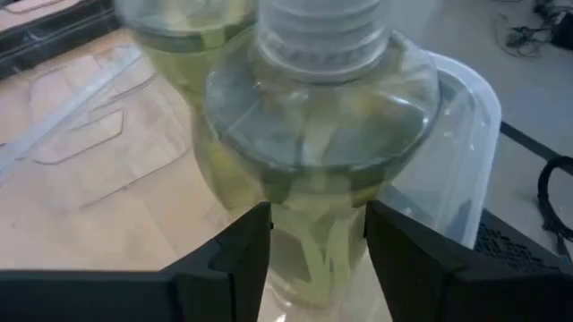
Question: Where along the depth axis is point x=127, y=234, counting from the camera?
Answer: Estimated at 25.4 cm.

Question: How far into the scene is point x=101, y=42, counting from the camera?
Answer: Its depth is about 40.2 cm.

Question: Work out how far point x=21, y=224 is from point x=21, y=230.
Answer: About 0.7 cm apart.

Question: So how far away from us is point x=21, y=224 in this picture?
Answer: Depth: 26.1 cm.

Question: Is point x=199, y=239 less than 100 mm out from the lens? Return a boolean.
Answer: false

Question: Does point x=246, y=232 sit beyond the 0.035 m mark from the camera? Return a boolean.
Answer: true

